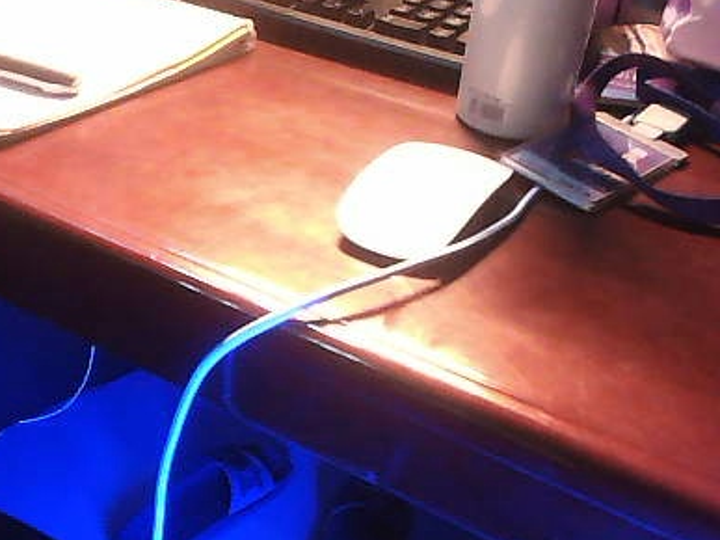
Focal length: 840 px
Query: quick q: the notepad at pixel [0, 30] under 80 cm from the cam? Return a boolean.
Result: True
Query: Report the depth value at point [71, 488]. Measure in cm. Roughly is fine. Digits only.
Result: 132
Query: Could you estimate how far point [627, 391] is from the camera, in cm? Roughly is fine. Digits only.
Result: 31
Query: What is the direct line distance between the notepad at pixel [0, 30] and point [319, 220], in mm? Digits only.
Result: 272
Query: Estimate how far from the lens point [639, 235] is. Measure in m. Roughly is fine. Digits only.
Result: 0.41
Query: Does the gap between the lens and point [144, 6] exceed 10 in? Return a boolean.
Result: True
